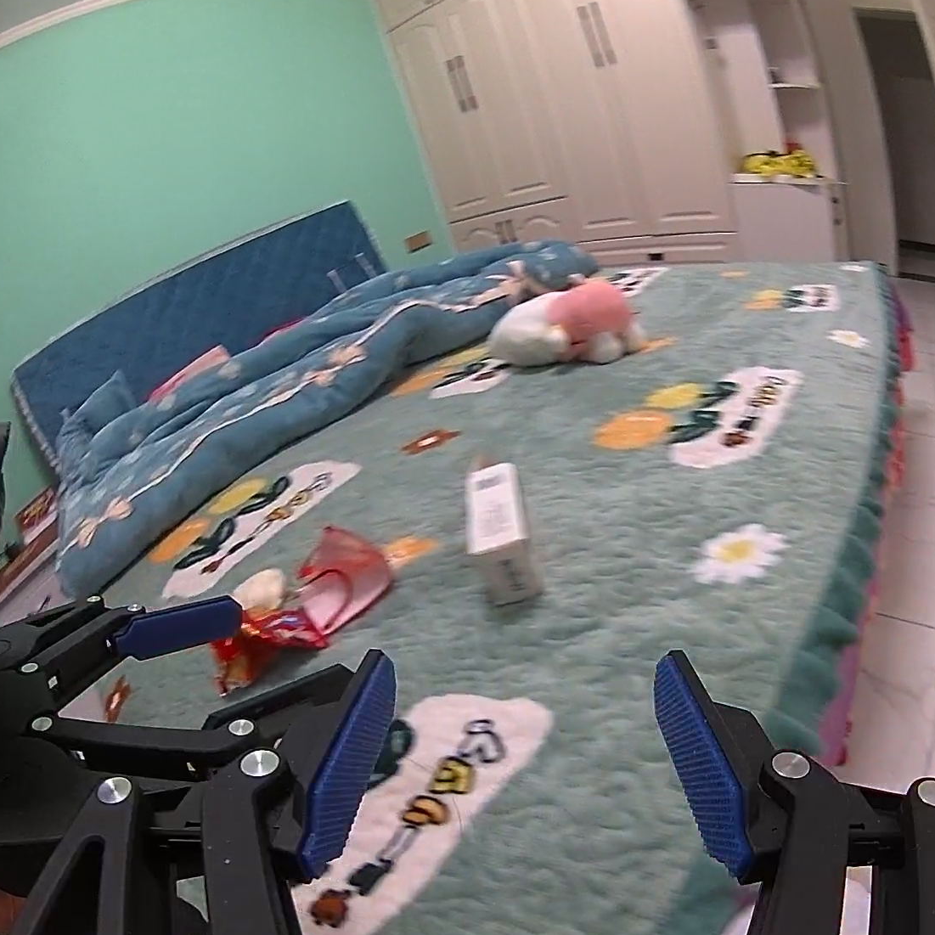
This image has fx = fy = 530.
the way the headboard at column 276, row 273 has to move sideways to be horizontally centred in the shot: right.
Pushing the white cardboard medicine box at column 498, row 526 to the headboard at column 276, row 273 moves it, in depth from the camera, farther
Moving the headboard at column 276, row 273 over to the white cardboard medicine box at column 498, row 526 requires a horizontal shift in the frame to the right.
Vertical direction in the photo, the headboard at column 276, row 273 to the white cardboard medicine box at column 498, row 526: down.
